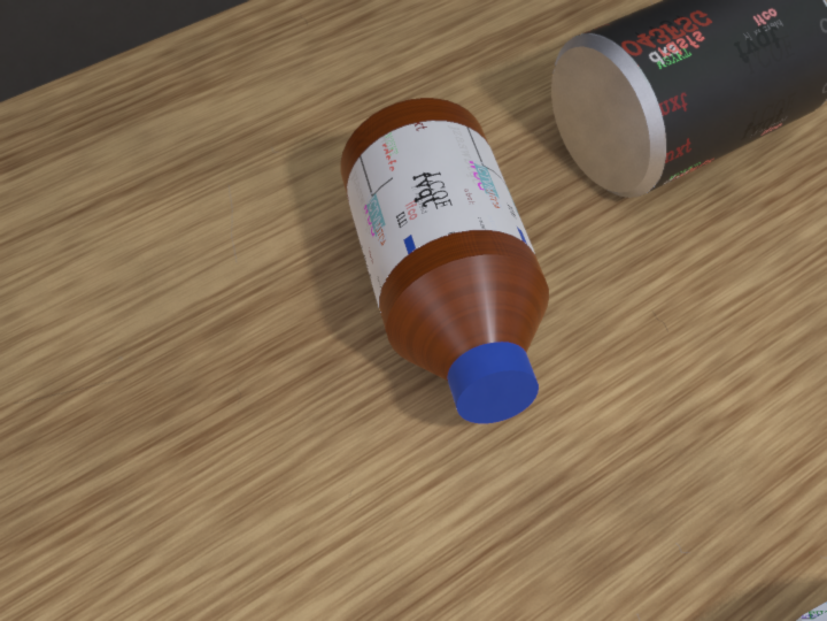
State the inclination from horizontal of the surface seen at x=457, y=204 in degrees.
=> 3
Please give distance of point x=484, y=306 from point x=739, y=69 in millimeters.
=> 166
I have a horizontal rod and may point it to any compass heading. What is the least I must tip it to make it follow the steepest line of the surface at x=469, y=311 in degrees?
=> 38
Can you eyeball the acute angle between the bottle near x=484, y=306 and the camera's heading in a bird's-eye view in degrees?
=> 13
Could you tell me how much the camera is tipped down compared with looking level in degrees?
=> 49
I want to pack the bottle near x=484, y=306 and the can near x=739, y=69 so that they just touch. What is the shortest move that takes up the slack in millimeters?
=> 47
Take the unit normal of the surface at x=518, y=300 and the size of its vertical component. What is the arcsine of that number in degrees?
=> 38
